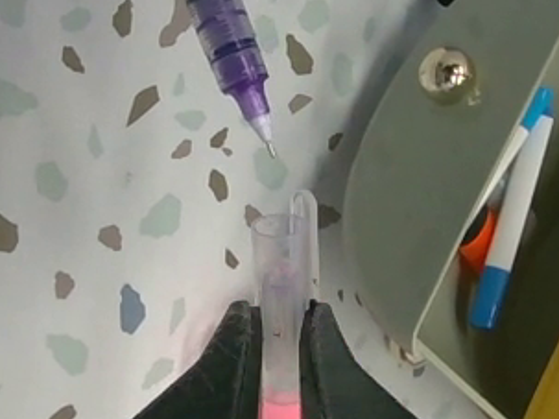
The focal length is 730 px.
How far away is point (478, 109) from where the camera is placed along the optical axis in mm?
282

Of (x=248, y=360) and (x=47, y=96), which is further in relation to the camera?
(x=47, y=96)

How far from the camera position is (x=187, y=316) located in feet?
0.975

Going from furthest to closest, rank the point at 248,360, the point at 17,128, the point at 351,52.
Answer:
the point at 351,52, the point at 17,128, the point at 248,360

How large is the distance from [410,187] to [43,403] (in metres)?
0.159

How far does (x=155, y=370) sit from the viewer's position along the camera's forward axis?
0.290 m

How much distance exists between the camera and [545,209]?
0.407m

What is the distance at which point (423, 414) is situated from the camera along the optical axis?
0.414 m

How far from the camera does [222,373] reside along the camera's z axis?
10.2 centimetres

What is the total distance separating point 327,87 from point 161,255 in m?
0.110

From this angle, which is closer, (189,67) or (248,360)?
(248,360)

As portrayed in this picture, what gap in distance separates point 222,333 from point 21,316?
0.151 m

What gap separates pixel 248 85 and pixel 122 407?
0.625 feet

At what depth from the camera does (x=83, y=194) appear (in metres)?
0.261

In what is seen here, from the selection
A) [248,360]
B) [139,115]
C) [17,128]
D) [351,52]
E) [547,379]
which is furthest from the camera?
[351,52]

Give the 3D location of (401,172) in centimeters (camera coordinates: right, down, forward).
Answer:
(4.9, -1.5, 29.2)

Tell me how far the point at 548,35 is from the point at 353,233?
0.353 feet

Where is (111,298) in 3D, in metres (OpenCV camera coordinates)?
(-0.063, 0.033, 0.273)

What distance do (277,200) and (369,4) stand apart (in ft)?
0.339

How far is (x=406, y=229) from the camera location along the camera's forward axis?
0.272 metres

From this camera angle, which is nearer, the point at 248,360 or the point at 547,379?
the point at 248,360

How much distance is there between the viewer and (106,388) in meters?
0.276

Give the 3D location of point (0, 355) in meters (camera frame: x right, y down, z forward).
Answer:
(-0.096, 0.050, 0.248)
